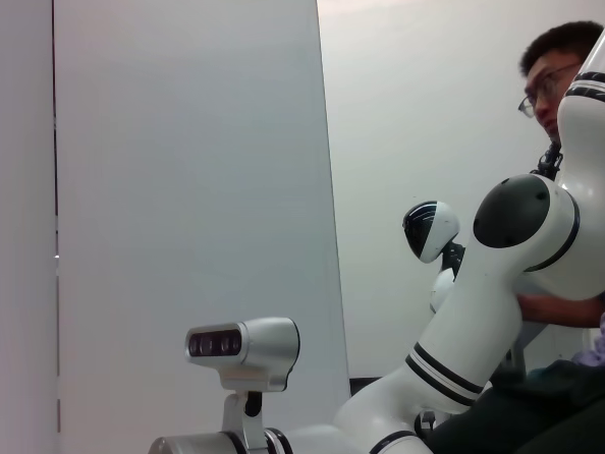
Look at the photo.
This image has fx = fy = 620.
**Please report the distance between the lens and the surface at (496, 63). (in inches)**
The depth is 114.3 in.

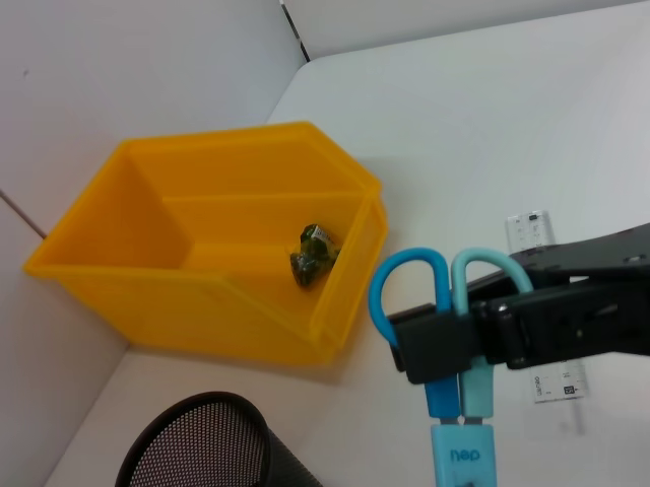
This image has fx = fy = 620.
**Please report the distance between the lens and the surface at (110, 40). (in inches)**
The depth is 19.9 in.

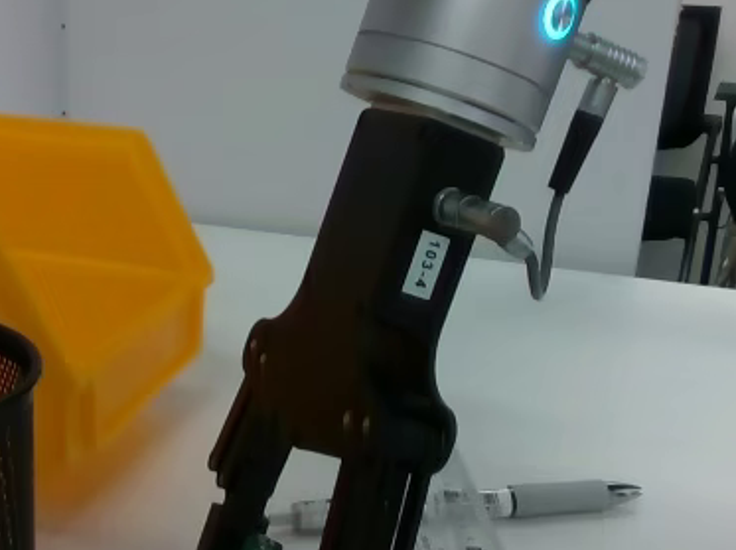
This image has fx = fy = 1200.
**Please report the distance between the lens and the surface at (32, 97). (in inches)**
The depth is 31.3 in.

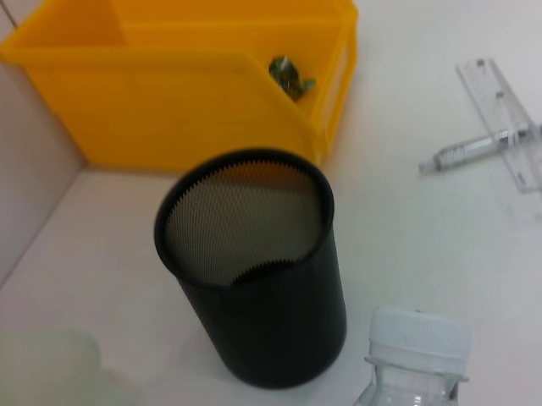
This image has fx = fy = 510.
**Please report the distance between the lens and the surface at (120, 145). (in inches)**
The depth is 15.7 in.

